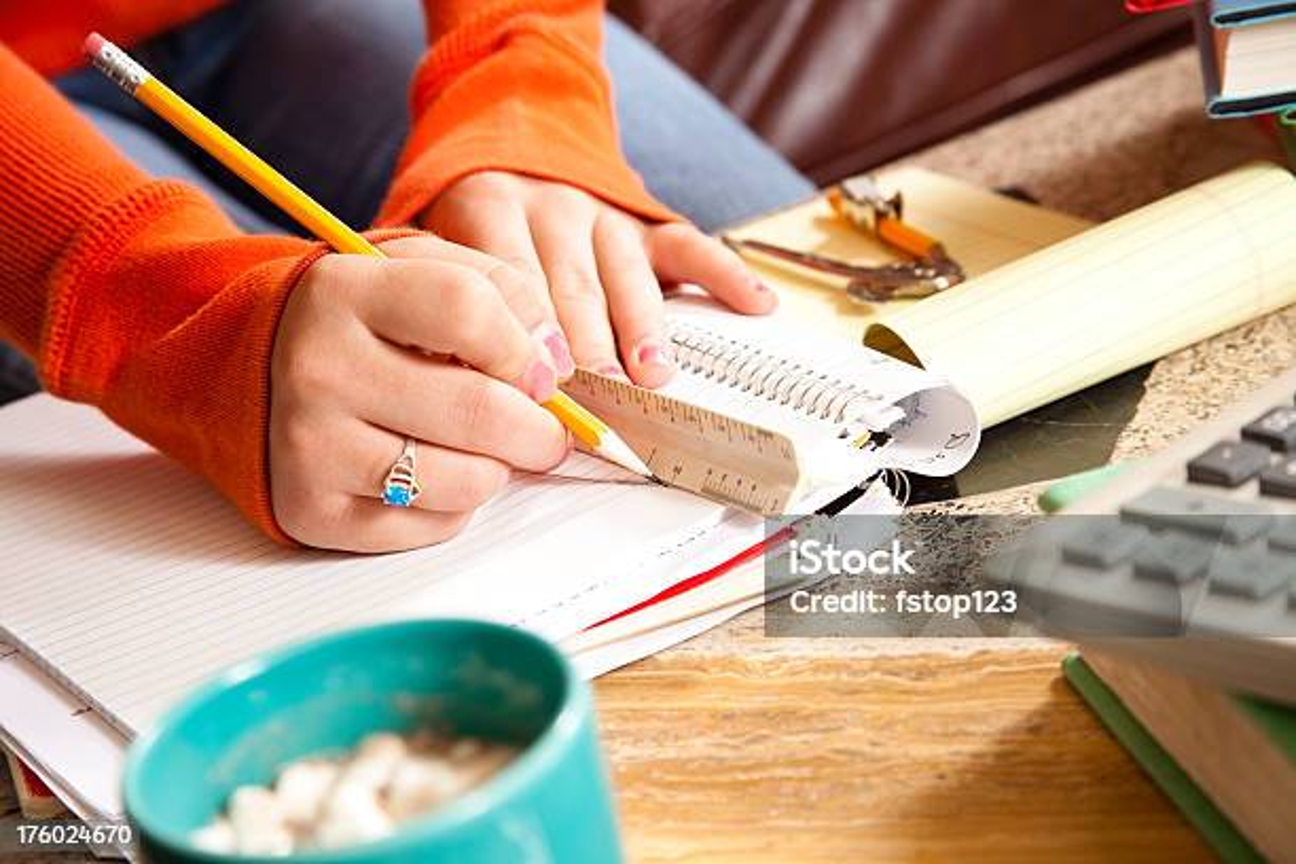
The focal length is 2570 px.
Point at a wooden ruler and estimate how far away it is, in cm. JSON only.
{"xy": [697, 445], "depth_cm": 63.9}
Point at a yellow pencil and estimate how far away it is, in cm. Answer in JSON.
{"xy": [310, 212], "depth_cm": 64.8}
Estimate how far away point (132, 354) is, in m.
0.697
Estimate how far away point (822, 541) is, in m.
0.624
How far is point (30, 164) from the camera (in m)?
0.734
